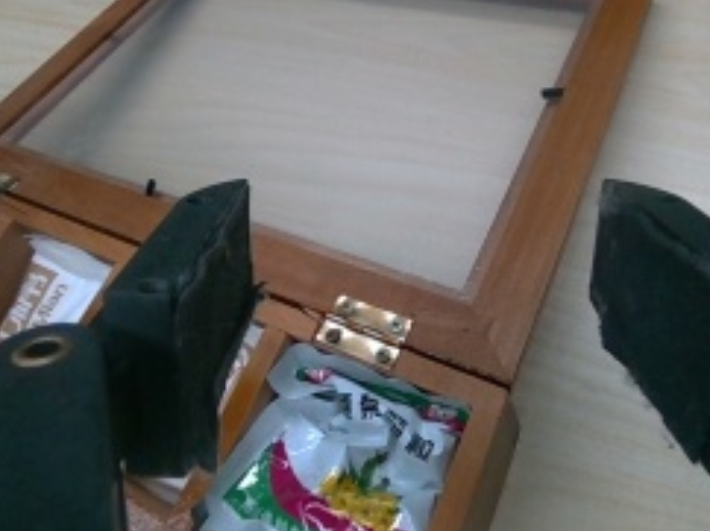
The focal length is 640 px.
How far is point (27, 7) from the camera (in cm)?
40.7
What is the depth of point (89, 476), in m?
0.050
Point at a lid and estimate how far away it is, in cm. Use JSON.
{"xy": [385, 77], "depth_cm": 29.4}
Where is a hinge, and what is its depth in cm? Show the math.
Location: (362, 330)
Edge pixels: (330, 317), (400, 346)
Apparent size = sqrt((400 - 330)^2 + (346 - 317)^2) = 76 px
Physical size: about 2.2 cm
Depth = focal length * physical size / apparent size = 640 * 2.2 / 76 = 18.5 cm
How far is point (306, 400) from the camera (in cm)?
18.0
